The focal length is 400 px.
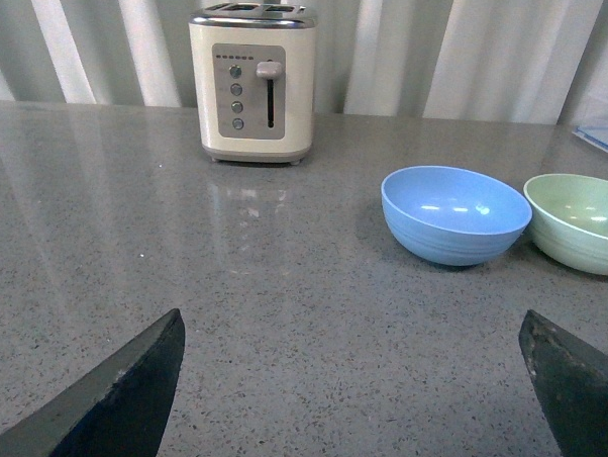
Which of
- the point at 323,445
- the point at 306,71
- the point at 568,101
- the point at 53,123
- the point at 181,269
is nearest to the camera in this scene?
the point at 323,445

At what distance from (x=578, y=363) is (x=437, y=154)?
59.6 cm

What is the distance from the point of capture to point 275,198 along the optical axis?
1.582ft

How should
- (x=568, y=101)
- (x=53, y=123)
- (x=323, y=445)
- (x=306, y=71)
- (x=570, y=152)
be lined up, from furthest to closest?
(x=568, y=101) → (x=53, y=123) → (x=570, y=152) → (x=306, y=71) → (x=323, y=445)

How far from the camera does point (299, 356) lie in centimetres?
27.6

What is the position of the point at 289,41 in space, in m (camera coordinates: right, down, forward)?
(-0.017, -0.213, 0.466)

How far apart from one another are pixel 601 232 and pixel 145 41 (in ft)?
2.484

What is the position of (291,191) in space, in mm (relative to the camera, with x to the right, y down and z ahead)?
(-15, -45, 499)

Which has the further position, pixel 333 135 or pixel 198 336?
pixel 333 135

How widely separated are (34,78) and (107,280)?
682 millimetres

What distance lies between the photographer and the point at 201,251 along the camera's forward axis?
384 millimetres

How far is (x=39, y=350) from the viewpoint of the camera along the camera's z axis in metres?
0.277

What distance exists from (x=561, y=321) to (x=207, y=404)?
274 mm

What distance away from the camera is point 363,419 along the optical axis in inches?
9.29

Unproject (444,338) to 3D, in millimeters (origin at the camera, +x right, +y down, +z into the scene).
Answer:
(104, 81, 294)

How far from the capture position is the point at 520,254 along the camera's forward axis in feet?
1.288

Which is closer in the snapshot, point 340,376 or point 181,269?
point 340,376

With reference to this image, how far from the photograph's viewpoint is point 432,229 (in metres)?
0.328

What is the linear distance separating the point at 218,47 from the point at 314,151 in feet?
0.704

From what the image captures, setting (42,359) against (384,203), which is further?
(384,203)

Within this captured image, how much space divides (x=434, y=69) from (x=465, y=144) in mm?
164

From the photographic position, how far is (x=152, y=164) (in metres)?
0.568

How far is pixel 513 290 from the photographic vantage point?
343 mm
